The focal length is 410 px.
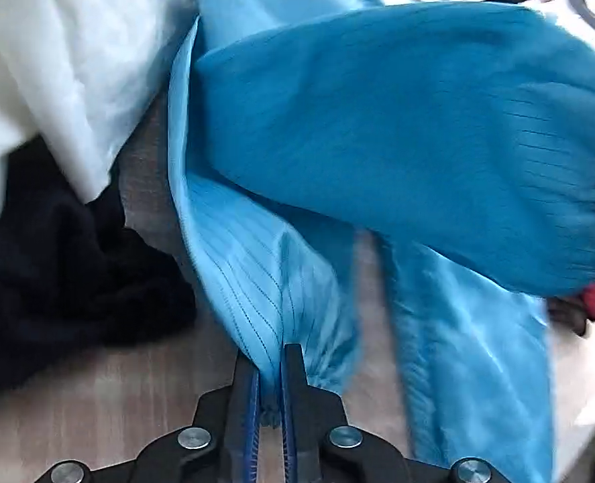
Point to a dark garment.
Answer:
(70, 277)

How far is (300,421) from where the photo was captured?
0.094 m

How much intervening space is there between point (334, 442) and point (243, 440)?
0.069ft

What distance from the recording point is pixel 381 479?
0.236 feet

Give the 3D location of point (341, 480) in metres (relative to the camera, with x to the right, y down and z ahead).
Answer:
(0.010, 0.050, 0.076)

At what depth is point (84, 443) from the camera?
136 millimetres

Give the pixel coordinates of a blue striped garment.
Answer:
(386, 143)

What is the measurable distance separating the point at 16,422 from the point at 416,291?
0.258m

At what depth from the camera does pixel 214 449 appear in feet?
0.267

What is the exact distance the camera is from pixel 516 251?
14.8cm

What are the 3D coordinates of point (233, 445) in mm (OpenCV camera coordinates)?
(-14, 46, 84)

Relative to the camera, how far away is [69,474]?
0.069 meters

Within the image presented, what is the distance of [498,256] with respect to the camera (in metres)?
0.154

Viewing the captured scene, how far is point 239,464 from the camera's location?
0.260 feet
